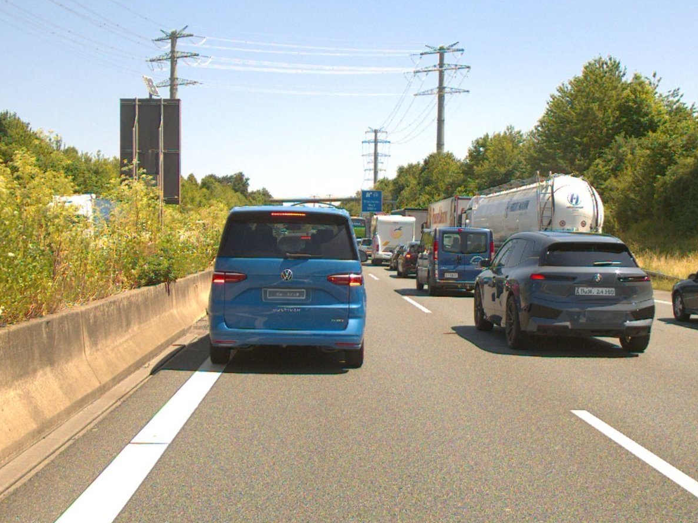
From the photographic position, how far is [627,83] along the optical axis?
7450cm

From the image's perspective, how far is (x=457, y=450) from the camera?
23.0 ft

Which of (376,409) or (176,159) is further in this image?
(176,159)

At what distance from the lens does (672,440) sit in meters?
7.53

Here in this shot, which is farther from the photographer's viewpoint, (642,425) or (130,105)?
(130,105)

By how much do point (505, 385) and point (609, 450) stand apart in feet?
10.9

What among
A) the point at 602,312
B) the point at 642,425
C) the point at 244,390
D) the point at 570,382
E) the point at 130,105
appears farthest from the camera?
the point at 130,105

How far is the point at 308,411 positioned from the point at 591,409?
2632mm

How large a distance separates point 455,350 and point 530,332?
3.58 ft

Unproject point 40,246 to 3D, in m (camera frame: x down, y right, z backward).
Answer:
(-0.15, -3.26, -10.01)

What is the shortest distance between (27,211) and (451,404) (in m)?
4.45

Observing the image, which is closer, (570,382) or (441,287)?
(570,382)

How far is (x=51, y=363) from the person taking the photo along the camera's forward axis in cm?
832

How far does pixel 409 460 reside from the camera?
268 inches

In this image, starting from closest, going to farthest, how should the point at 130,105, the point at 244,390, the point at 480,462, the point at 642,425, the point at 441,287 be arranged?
the point at 480,462 → the point at 642,425 → the point at 244,390 → the point at 130,105 → the point at 441,287

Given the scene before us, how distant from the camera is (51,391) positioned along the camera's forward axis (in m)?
8.01

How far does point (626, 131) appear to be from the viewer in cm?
7284

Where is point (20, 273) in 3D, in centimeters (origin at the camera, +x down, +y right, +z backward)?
(10, -289, -833)

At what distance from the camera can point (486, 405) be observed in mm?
9199

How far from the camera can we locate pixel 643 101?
239 ft

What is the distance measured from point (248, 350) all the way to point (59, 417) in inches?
145

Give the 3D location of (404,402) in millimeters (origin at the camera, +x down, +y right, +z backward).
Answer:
(1281, 526, -9100)

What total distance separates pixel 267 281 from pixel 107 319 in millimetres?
1818
